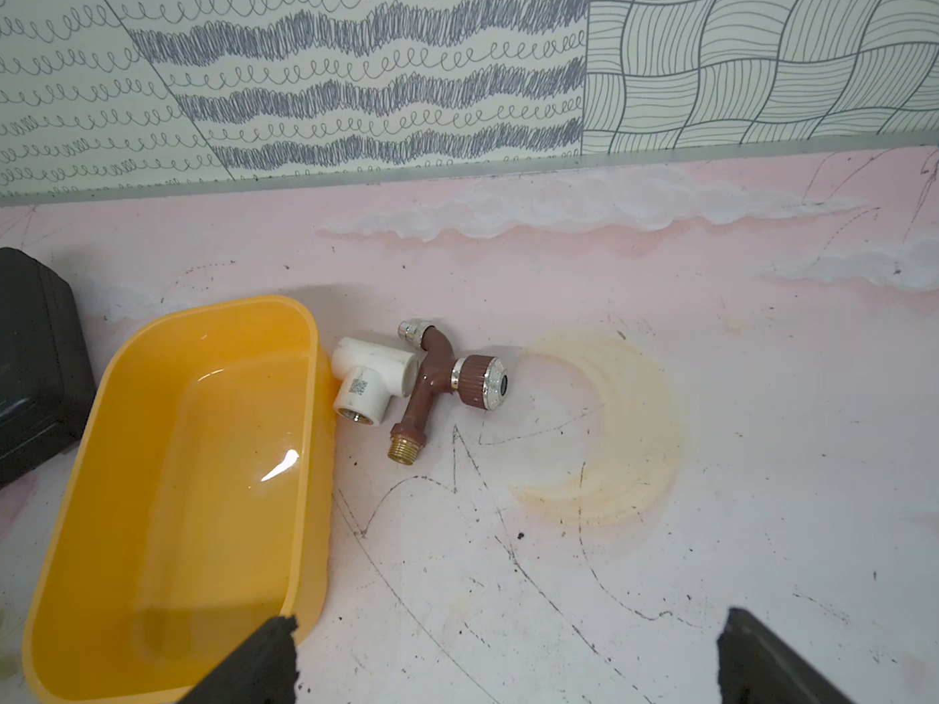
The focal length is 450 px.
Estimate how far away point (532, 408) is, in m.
0.355
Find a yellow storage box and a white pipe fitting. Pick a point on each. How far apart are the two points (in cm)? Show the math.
Yellow storage box: pixel (189, 549), depth ≈ 33.3 cm
White pipe fitting: pixel (376, 370), depth ≈ 34.6 cm
Offset in the image plane ≈ 18.4 cm
Depth offset = 34.6 − 33.3 = 1.3 cm
Distance = √(offset in the image plane² + depth offset²) = √(18.4² + 1.3²) = 18.4 cm
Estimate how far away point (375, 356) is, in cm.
34.9
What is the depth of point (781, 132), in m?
0.466
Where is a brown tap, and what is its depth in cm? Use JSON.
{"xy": [474, 376], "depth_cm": 33.0}
